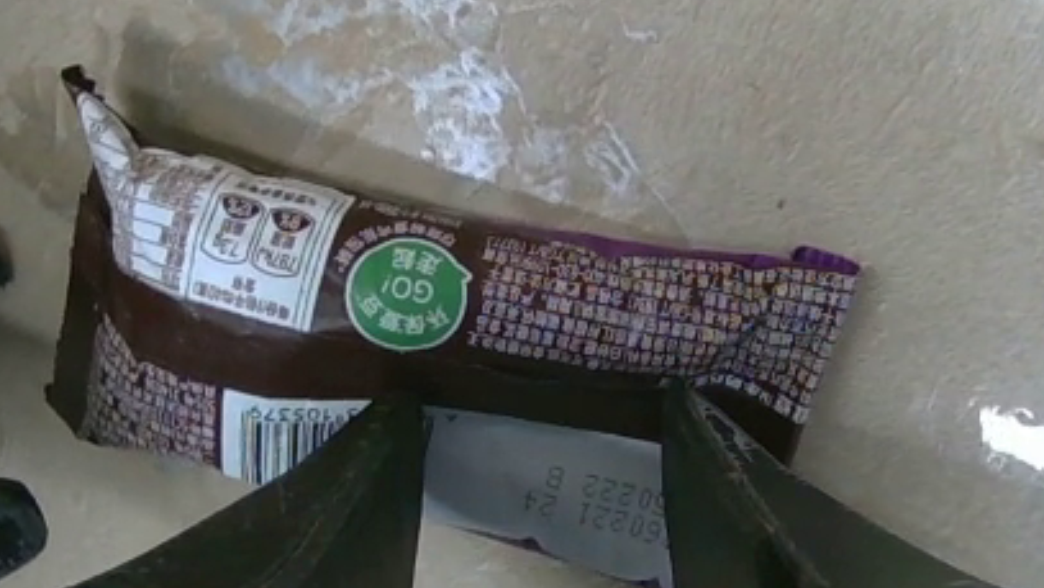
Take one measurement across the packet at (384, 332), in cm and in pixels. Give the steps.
Actual size ≈ 11.2 cm
Edges: (73, 256), (795, 434)
Size in pixels = √((795 - 73)² + (434 - 256)²) = 744 px
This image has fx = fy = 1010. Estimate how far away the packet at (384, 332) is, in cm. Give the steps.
Depth = focal length · actual size / size in pixels = 1010 · 11.2 / 744 = 15.2 cm
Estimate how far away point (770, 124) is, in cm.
14.0
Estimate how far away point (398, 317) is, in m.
0.14
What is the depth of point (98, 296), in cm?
15.2
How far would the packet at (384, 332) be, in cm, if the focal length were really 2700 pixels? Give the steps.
Depth = focal length · actual size / size in pixels = 2700 · 11.2 / 744 = 40.6 cm
